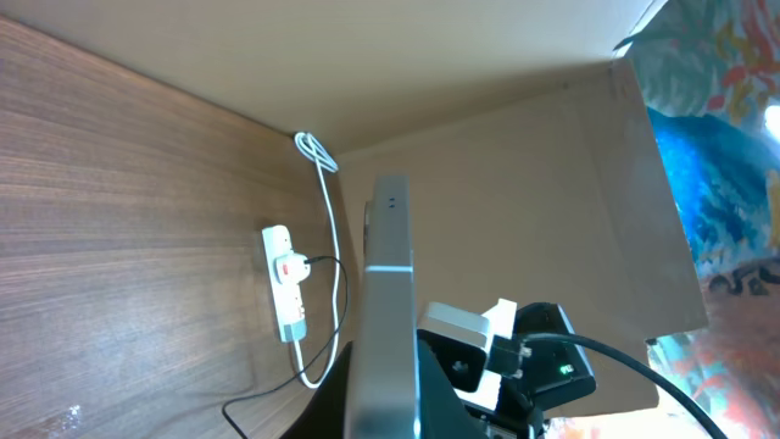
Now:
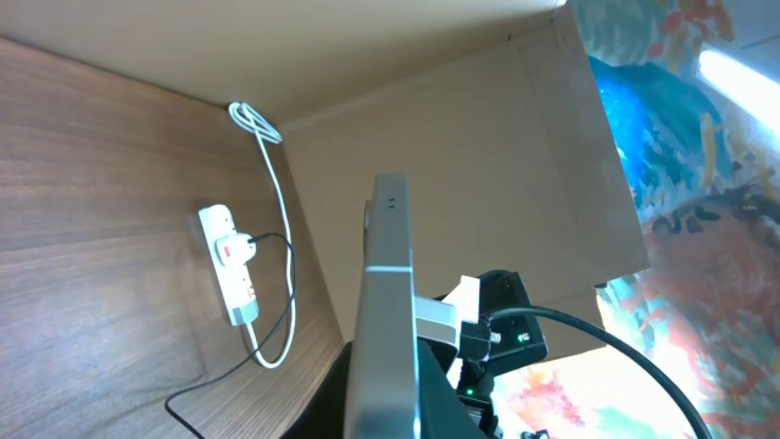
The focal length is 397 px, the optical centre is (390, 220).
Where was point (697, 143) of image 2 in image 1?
[762, 200]
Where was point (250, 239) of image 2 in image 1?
[306, 260]
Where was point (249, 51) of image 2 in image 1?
[323, 88]
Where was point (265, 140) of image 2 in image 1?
[323, 169]
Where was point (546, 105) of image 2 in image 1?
[601, 152]
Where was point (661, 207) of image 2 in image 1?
[719, 265]
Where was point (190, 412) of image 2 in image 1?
[239, 420]
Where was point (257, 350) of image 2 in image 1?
[303, 370]
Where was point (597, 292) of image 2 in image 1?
[648, 347]
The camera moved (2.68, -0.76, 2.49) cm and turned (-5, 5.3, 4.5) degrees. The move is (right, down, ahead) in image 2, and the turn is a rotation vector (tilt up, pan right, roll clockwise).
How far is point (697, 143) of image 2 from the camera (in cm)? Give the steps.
Match in image 1: (762, 200)
Lens distortion: small
With the camera's turn undone = (762, 200) rotated by (5, -5.3, -4.5) degrees = (698, 142)
Shift in x = 698 - 697 = 1 px, too small to triangulate
Estimated depth ≈ 228.5 cm
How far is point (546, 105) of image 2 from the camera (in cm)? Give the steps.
Match in image 1: (601, 152)
Lens distortion: small
With the camera's turn undone = (601, 152) rotated by (5, -5.3, -4.5) degrees = (553, 105)
Shift in x = 553 - 546 = 7 px, too small to triangulate
Estimated depth ≈ 93.6 cm
